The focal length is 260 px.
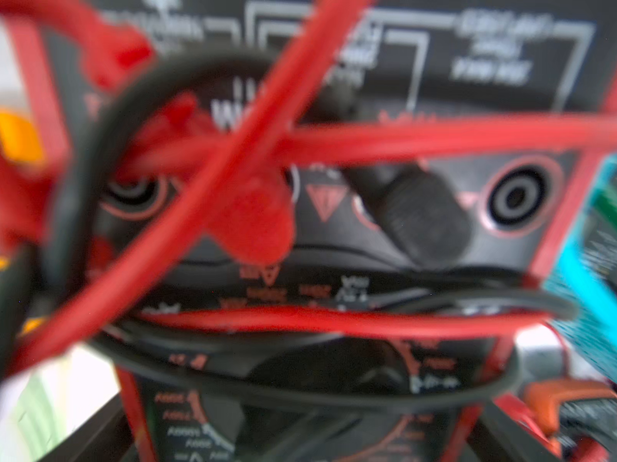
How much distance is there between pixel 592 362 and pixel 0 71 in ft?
1.746

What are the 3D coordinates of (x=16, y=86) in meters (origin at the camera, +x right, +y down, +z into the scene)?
(-0.220, -0.102, 0.181)

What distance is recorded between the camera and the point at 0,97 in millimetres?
180

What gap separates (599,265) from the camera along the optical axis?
0.237 meters

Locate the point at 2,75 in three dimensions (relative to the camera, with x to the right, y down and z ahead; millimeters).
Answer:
(-229, -109, 180)

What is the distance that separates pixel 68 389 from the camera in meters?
0.189

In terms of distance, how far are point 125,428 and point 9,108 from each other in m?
0.249

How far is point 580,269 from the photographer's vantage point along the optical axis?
0.144 meters

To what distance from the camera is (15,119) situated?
0.145m

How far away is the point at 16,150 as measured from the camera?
0.145 metres

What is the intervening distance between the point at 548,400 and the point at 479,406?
243mm

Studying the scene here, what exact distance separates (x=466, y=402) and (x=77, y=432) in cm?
9.1

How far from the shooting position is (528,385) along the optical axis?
251 millimetres

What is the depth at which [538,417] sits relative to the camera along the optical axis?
230 mm

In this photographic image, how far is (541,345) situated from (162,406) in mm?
339

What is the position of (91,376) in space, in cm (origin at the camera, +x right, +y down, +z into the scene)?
(-16.6, 10.4, 19.2)

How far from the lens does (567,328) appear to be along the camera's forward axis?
0.225 meters
